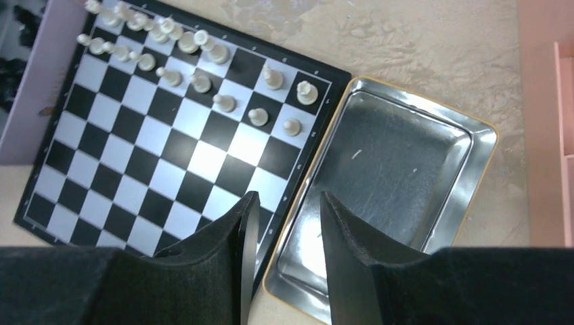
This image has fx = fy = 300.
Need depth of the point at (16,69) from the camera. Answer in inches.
12.9 in
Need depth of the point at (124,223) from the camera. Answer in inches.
11.7 in
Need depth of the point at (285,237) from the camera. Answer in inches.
11.0 in
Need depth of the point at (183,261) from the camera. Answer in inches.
2.4 in
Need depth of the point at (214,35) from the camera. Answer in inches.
11.0 in
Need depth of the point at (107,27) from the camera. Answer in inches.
11.8 in
